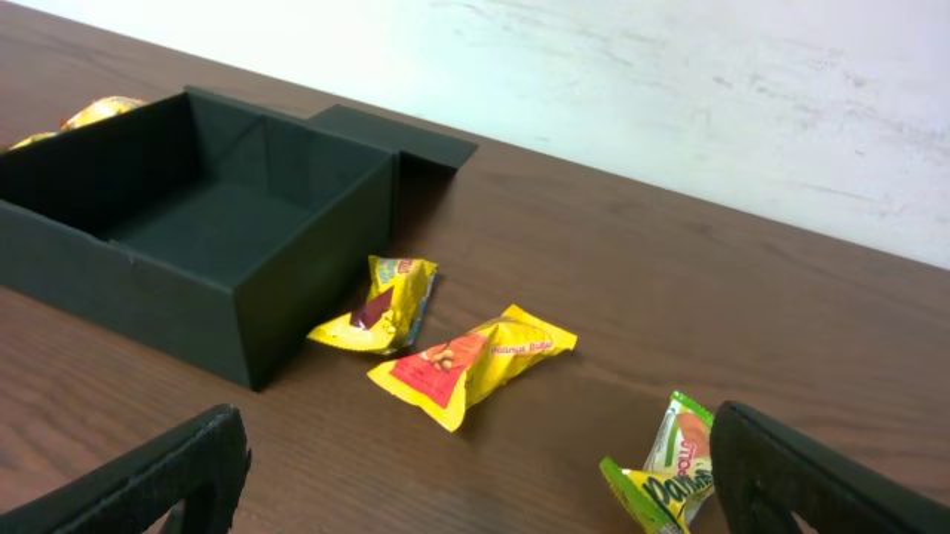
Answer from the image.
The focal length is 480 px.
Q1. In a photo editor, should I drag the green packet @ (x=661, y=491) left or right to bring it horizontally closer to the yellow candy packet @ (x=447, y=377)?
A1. left

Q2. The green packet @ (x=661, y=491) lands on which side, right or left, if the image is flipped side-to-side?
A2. left

